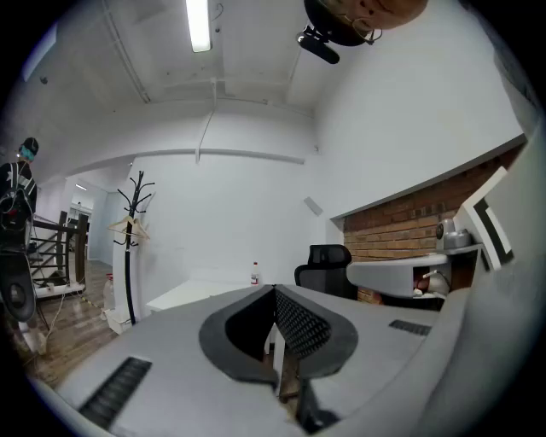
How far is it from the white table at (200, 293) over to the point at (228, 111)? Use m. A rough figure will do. 2.3 meters.
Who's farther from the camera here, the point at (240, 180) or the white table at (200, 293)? The point at (240, 180).
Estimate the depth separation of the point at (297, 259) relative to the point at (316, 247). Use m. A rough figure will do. 0.3 meters.
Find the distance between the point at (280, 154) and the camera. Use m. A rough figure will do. 1.5 meters.
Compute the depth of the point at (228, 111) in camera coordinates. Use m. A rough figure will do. 1.5 meters.
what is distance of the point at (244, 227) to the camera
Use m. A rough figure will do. 1.3 meters.
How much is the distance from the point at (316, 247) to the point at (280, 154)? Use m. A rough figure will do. 1.1 meters.
